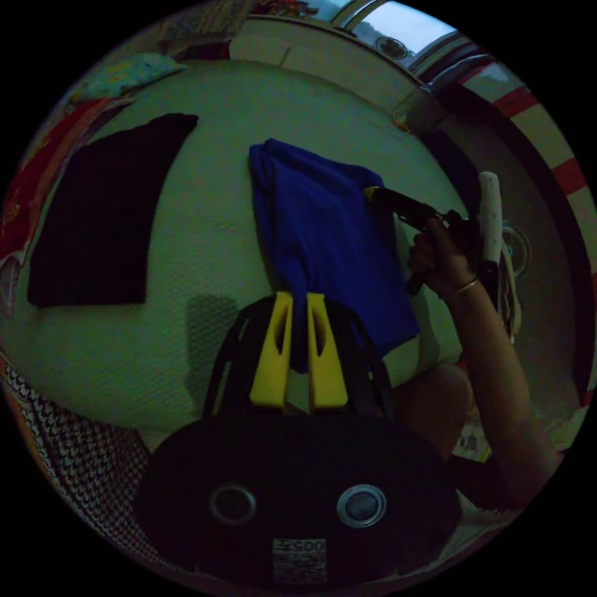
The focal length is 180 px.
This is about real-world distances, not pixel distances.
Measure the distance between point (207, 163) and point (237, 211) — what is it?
0.554ft

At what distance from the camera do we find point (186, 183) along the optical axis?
0.270 m

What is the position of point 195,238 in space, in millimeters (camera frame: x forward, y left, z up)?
(271, 191, 118)

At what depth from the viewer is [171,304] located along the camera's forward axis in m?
0.247

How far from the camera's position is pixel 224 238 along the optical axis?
0.291 meters

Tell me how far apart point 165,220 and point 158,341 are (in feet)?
0.738

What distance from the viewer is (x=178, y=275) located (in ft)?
0.838

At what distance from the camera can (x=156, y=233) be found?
0.244 m

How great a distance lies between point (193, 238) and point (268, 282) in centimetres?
16.5

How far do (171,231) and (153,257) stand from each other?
5.9cm

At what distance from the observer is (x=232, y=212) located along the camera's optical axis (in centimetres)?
30.3

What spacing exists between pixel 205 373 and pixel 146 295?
0.171 metres

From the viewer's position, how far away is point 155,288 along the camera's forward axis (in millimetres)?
239

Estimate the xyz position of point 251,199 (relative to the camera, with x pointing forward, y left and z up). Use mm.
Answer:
(321, 103, 218)

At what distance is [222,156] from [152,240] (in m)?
0.265

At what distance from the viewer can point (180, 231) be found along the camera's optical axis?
26.2 centimetres

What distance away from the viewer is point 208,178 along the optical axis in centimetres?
29.0

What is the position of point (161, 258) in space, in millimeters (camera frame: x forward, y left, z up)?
(246, 247, 81)
